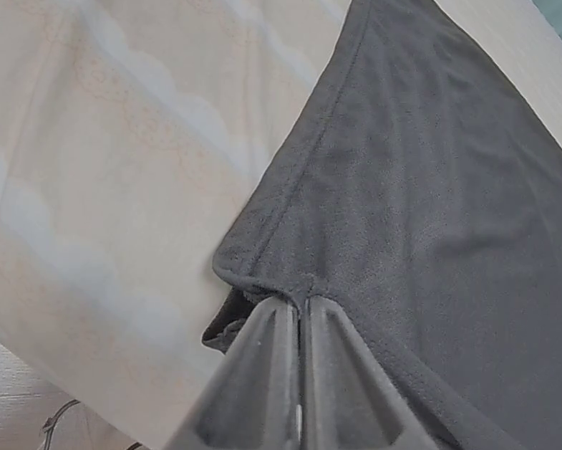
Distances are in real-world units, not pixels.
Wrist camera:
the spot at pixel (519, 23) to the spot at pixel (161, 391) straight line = 85.6cm
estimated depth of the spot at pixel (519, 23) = 60.7cm
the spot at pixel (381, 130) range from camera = 20.5cm
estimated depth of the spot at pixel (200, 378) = 14.4cm
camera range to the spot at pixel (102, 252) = 12.5cm
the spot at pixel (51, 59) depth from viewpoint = 12.1cm
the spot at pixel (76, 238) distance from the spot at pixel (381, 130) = 16.4cm
